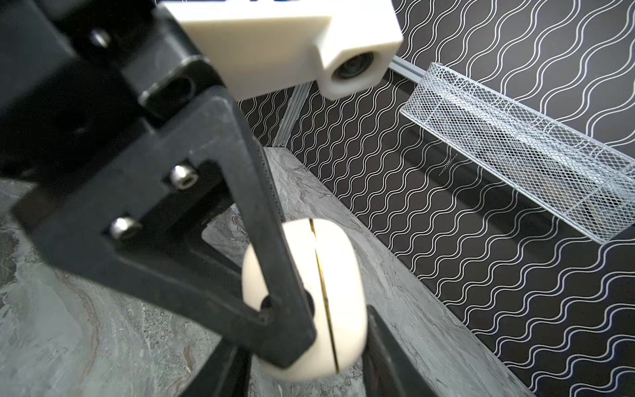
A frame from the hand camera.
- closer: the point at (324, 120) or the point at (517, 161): point at (517, 161)
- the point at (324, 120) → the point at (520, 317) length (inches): 28.6
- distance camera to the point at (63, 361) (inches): 8.5
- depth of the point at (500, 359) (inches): 22.0
